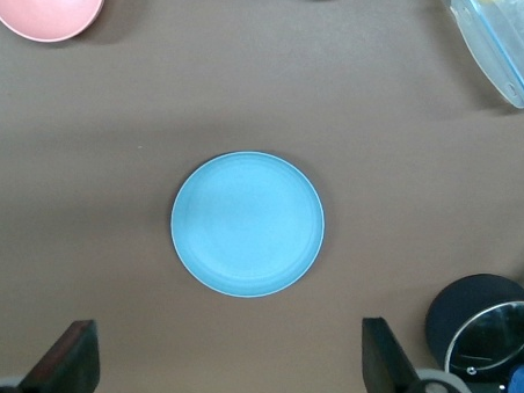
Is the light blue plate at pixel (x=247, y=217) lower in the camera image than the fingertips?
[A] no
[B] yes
[A]
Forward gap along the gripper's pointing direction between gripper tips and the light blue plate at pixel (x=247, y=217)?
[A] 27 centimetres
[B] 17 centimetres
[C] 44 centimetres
[C]
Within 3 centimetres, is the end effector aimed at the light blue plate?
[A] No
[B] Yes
[A]
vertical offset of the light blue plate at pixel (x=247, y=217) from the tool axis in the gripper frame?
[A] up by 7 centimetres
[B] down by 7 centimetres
[B]
